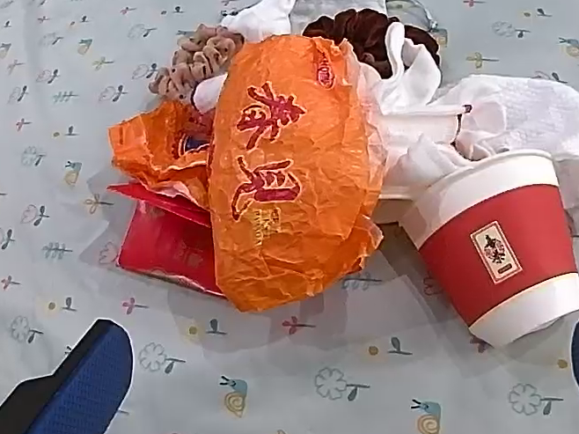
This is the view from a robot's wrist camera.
Question: In a frame centered on the paper cup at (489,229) with image x pointing right, is the x coordinate of the red packet at (162,246) positive or negative?
Answer: Negative

Question: Putting the red packet at (162,246) into the spot the paper cup currently occupies means moving it which way in the image, left or right?
Answer: Right

